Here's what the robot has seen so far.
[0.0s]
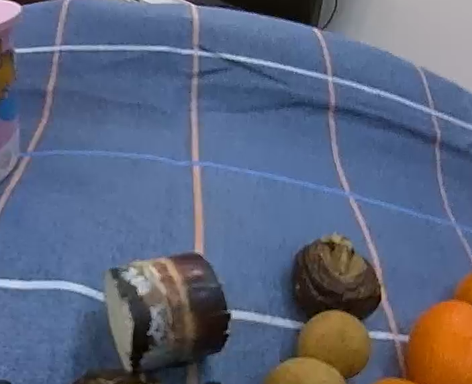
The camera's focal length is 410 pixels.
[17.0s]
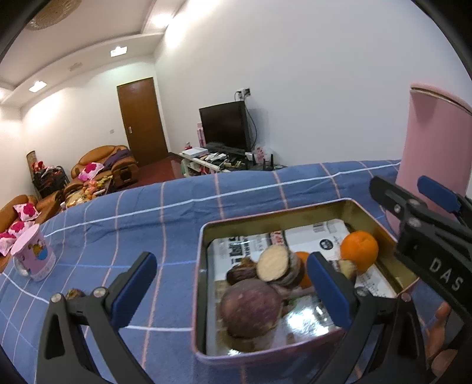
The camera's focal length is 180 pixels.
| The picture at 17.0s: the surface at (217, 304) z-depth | 16 centimeters |
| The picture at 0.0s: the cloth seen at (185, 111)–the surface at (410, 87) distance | 17 centimeters |
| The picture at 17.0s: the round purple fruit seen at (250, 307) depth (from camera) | 11 centimeters |
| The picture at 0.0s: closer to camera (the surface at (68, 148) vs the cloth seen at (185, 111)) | the surface at (68, 148) |
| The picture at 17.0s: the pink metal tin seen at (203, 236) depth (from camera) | 20 centimeters |
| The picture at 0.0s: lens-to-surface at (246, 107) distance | 26 centimeters |
